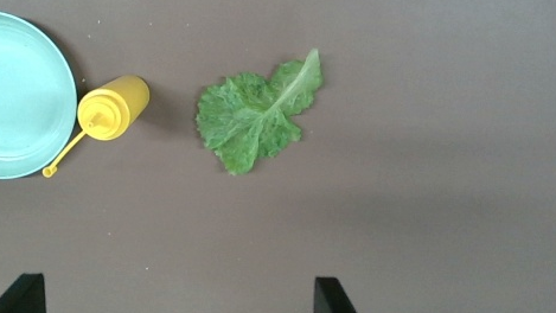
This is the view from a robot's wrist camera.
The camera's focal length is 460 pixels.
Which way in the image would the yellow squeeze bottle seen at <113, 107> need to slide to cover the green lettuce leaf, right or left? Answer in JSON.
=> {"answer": "right"}
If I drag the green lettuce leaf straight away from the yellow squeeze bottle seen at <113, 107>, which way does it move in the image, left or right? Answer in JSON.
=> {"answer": "right"}
